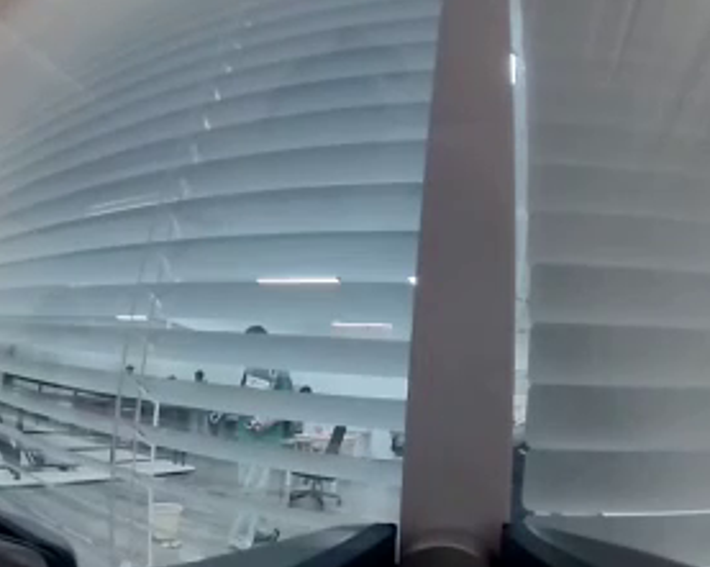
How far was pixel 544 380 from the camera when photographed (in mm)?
128

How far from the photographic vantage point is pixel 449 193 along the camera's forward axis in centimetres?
11.9

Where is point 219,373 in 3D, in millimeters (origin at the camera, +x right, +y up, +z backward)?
(-65, -41, -182)

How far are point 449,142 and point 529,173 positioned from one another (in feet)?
0.18

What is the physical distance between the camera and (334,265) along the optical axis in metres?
0.18

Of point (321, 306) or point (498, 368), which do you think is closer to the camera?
point (498, 368)

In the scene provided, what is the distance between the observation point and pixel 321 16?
0.25 metres

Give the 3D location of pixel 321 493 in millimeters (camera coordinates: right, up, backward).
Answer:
(-16, -85, -148)

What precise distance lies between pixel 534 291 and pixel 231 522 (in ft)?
0.55

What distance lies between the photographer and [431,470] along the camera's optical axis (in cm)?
9.8

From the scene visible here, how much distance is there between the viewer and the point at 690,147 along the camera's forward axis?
13.7 centimetres

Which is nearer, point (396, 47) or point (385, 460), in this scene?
point (385, 460)

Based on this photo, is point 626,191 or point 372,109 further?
point 372,109

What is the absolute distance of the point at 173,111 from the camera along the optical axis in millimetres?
263

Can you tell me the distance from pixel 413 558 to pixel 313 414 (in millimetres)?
80

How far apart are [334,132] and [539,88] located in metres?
0.11

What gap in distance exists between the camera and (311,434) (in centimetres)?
15.6

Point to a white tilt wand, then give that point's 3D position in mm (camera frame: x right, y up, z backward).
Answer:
(457, 201), at (31, 26, -118)
